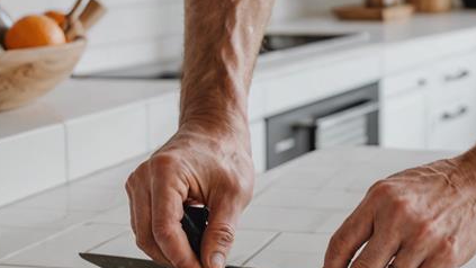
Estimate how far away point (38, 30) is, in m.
2.020
